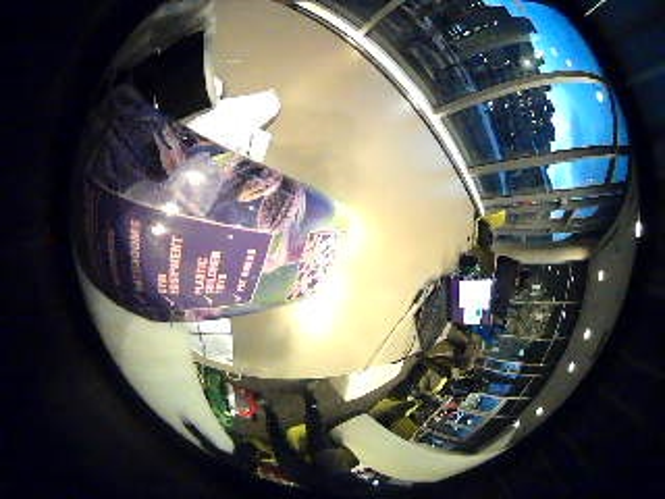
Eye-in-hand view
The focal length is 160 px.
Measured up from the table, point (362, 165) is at 0.0 inches.
